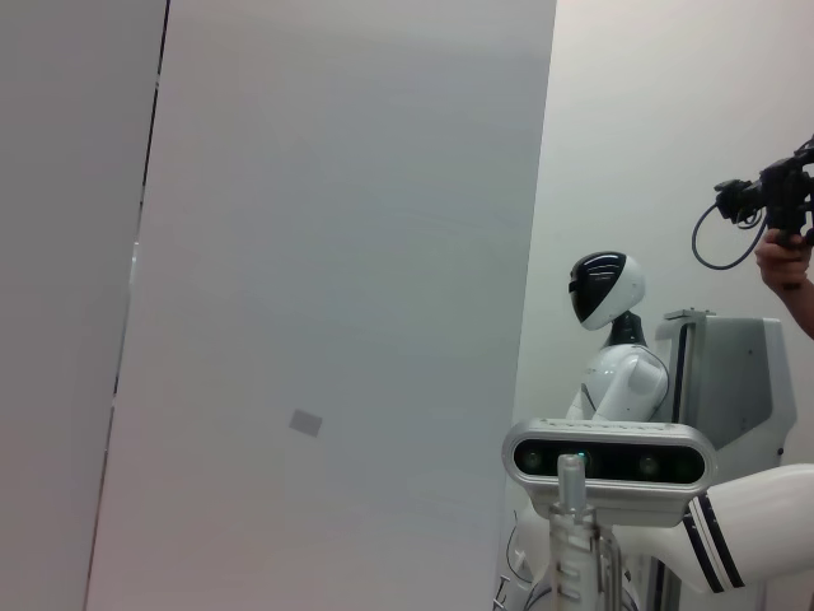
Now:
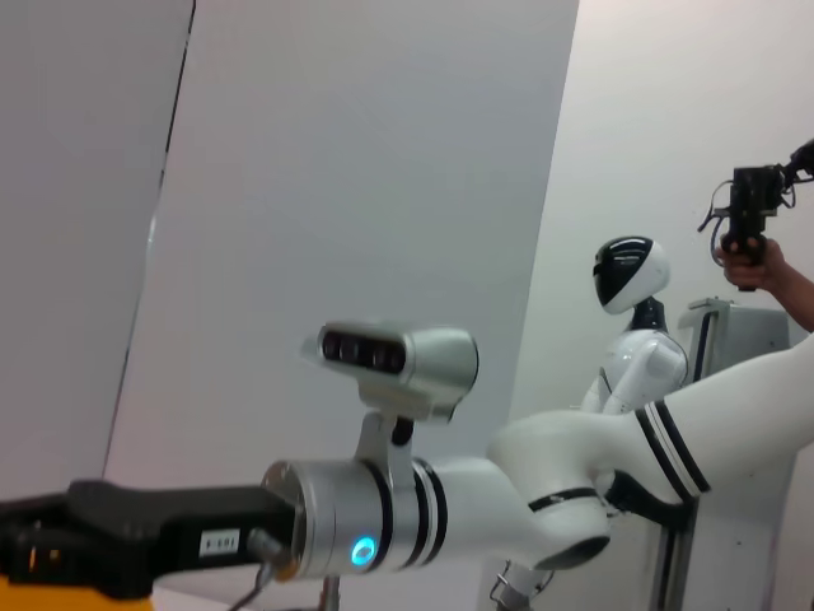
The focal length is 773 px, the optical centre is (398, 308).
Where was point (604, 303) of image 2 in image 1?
[582, 320]
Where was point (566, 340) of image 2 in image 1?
[545, 353]
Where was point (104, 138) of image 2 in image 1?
[74, 223]
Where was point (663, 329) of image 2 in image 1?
[641, 342]
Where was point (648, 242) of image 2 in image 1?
[621, 257]
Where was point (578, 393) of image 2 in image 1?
[562, 406]
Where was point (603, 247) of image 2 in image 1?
[577, 264]
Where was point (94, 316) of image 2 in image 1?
[73, 405]
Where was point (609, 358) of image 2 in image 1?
[590, 374]
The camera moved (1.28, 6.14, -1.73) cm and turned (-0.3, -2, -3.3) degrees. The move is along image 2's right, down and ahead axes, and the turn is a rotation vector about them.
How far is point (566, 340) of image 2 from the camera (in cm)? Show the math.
Same point in image 1: (545, 353)
Lens distortion: small
Without the rotation = (545, 353) rotated by (0.3, 2, 3.3) degrees = (570, 358)
Disparity in y = 358 - 340 = 18 px
Pixels from centre = 358 - 308 = 50 px
Depth = (focal length · move down - pixels from centre · move ahead) / disparity = (773 · 6.14 - 50 · (-1.73)) / 18 = (4746.22 - (-86.5)) / 18 = 4832.72 / 18 = 268.5 cm
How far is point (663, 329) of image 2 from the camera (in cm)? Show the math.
Same point in image 1: (641, 342)
Lens distortion: small
Without the rotation = (641, 342) rotated by (0.3, 2, 3.3) degrees = (669, 353)
Disparity in y = 353 - 329 = 24 px
Pixels from centre = 353 - 308 = 45 px
Depth = (focal length · move down - pixels from centre · move ahead) / disparity = (773 · 6.14 - 45 · (-1.73)) / 24 = (4746.22 - (-77.85)) / 24 = 4824.07 / 24 = 201.0 cm
